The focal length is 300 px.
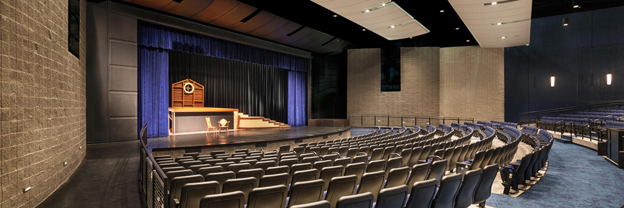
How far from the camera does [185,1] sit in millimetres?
10844

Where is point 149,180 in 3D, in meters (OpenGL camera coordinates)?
(-1.97, -0.92, -3.69)

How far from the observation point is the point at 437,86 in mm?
19203

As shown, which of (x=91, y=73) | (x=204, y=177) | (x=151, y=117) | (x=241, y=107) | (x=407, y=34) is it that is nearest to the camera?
(x=204, y=177)

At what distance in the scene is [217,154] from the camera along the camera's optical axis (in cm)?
668

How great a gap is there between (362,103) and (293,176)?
666 inches

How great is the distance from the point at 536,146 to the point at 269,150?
24.2 feet

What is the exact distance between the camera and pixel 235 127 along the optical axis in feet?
50.2

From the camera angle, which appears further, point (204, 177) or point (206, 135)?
point (206, 135)

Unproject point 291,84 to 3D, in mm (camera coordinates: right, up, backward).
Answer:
(-1281, 1217, -18922)

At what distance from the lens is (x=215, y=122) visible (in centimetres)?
1405

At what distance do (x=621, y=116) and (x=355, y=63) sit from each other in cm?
1301

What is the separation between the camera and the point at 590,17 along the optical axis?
1744 centimetres

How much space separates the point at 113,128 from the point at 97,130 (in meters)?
0.45

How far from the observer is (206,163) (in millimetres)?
5070

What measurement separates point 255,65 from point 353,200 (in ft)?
56.4

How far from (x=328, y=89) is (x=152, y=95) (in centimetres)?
1130

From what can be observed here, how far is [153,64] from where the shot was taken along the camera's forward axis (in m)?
12.0

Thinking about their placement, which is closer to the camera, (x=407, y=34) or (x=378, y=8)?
(x=378, y=8)

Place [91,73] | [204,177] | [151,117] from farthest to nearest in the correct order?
[151,117] > [91,73] > [204,177]

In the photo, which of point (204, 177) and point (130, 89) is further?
point (130, 89)

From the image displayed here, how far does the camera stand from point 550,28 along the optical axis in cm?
1848

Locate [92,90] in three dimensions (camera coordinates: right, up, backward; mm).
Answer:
(-6922, 421, -9602)
